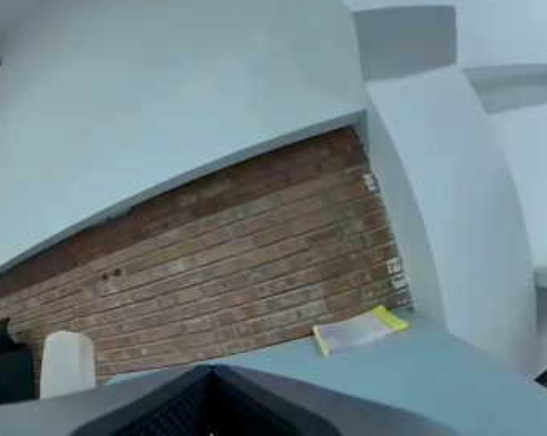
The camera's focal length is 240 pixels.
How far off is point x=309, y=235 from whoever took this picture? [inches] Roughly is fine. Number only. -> 34
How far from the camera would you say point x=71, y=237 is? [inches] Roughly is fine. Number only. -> 33
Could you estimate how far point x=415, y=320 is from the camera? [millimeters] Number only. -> 700
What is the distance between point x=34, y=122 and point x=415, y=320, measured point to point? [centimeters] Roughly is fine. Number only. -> 176
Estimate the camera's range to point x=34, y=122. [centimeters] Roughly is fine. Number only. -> 78
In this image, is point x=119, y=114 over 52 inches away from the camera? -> no
